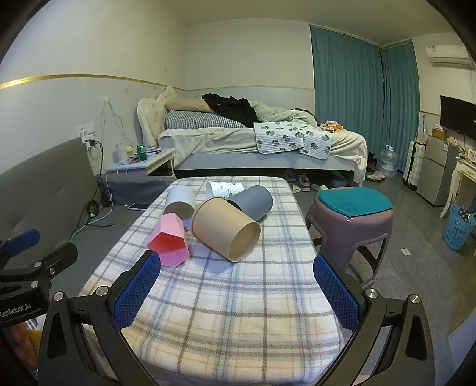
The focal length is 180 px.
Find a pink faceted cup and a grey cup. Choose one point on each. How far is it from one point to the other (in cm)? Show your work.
Pink faceted cup: pixel (169, 240), depth ~ 27.7 cm
Grey cup: pixel (253, 202), depth ~ 35.4 cm
Offset across the image ~ 15.2 cm
Depth offset = 35.4 - 27.7 = 7.7 cm
Distance = sqrt(offset across the image**2 + depth offset**2) = sqrt(15.2**2 + 7.7**2) = 17.0 cm
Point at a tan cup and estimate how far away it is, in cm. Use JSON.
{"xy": [226, 227], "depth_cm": 26.8}
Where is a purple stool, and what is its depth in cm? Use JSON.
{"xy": [351, 219], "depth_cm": 46.7}
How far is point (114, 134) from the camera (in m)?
1.13
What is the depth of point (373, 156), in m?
2.67
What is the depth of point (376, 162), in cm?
250.3
